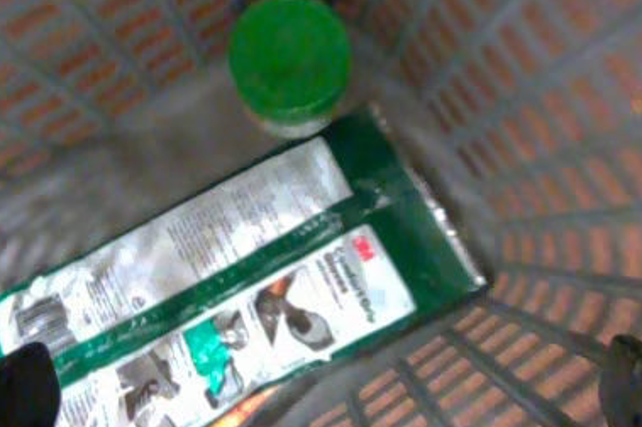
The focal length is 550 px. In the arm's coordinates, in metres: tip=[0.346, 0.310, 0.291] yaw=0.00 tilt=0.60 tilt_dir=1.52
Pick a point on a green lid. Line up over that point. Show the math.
Green lid: pixel (288, 56)
Going straight down, the gripper lands at: (317, 284)
Gap right in the image ≈ -0.019 m
Gap up in the image ≈ 0.130 m
Image right, in the arm's axes = (cos(yaw), sin(yaw)) = (cos(0.00), sin(0.00)) = (1.000, 0.000)
Image up, in the arm's axes = (-sin(yaw), cos(yaw)) = (0.000, 1.000)
Move = gap right * image right + gap up * image up = -0.019 * (1.000, 0.000) + 0.130 * (0.000, 1.000) = (-0.019, 0.130) m
New position = tip + move = (0.346, 0.310) + (-0.019, 0.130) = (0.327, 0.440) m
Length of the move = sqrt((-0.019)^2 + 0.130^2) = 0.131 m
Lined up to begin with (within 0.02 m)? 0.131 >= 0.02, so no
